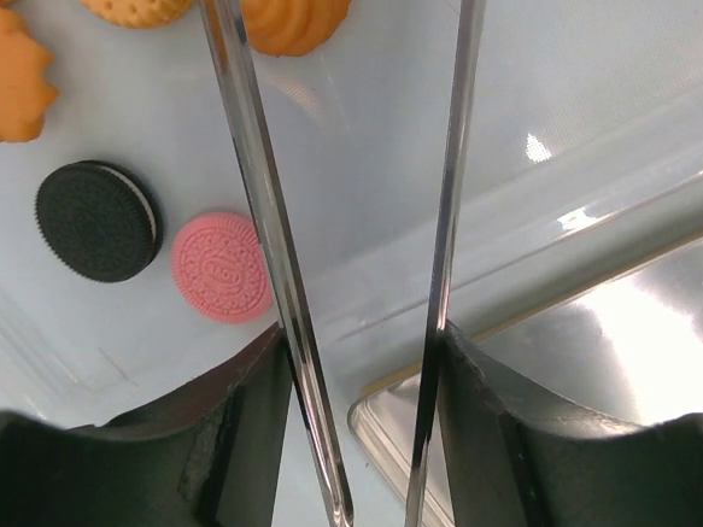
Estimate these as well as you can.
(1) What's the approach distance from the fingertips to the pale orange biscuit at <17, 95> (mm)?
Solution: approx. 64 mm
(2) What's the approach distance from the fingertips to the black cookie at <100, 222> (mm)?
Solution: approx. 43 mm
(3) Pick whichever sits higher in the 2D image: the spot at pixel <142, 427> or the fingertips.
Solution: the fingertips
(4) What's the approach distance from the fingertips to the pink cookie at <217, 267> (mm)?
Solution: approx. 33 mm
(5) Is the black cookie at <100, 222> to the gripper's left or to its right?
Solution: left
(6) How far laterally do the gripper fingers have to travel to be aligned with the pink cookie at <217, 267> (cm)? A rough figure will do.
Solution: 5 cm left
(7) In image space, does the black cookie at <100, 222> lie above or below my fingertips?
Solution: above
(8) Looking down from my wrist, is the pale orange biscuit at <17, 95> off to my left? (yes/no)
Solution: yes
